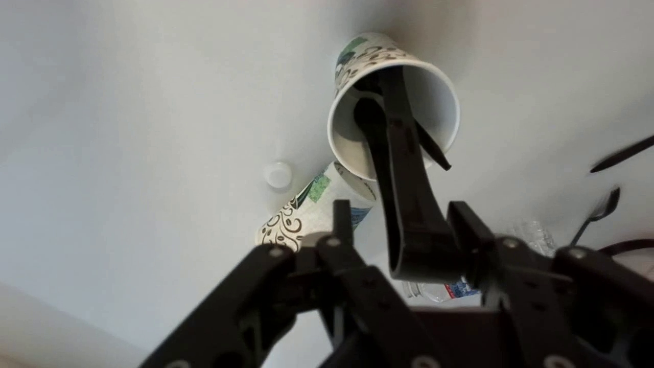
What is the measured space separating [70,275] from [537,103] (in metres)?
0.584

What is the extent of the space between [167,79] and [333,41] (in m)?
0.152

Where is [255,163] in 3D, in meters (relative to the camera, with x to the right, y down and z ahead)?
(-0.078, -0.023, 0.394)

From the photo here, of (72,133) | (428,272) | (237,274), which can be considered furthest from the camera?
(72,133)

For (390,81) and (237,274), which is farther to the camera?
(390,81)

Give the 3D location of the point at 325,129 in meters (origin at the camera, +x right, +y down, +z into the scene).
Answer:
(-0.004, -0.056, 0.373)

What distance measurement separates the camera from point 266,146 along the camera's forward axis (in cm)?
38.2

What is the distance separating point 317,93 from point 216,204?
17.5 cm

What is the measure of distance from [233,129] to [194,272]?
0.737 feet

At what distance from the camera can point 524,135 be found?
15.42 inches

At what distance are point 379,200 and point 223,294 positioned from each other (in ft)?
1.120

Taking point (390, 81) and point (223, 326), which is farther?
point (390, 81)

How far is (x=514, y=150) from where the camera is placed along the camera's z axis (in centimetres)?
40.2

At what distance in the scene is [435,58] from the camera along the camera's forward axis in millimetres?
336

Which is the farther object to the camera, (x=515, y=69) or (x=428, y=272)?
(x=515, y=69)

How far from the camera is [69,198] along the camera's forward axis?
408mm

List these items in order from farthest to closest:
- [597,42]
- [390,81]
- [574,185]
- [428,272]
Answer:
[574,185] → [597,42] → [390,81] → [428,272]

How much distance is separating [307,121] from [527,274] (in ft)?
0.950

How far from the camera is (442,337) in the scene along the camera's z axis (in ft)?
0.283

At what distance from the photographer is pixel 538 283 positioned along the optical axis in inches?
3.82

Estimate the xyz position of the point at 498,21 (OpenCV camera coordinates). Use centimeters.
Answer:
(14.4, -14.0, 32.0)

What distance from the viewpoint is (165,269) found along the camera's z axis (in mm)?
485

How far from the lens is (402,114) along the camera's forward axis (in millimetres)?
212
